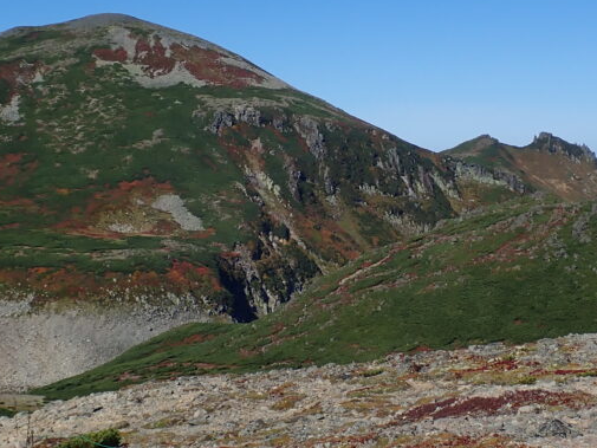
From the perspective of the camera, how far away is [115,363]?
7226cm

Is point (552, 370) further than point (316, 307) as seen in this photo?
No

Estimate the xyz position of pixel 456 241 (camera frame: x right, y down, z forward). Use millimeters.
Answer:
(15133, 1717, 64371)

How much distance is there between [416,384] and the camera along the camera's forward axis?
115ft

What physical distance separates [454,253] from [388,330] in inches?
479

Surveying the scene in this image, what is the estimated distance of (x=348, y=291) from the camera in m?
63.8

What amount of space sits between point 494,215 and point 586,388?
43138 mm

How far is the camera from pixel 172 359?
214 feet

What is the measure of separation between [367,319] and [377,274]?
897 cm

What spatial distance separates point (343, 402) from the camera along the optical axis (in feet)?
107

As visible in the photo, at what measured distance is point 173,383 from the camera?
4661 cm

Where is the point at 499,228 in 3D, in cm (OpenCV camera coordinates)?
(1876, 45, 6311)

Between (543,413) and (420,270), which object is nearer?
(543,413)

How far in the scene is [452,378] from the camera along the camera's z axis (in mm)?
35102

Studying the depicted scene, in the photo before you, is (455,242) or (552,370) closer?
(552,370)

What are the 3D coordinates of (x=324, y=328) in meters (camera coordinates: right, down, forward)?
(2.20, 9.21, 58.17)

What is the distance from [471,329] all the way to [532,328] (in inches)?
170

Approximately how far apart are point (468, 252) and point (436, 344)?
13708 millimetres

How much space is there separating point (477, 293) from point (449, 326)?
4.57 metres

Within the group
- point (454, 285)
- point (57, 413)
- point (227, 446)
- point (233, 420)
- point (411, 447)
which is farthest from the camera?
point (454, 285)

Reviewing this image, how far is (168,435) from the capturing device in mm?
30722

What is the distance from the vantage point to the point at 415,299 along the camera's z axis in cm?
5690

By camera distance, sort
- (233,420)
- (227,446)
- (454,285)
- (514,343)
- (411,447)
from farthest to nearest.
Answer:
(454,285) > (514,343) > (233,420) > (227,446) > (411,447)
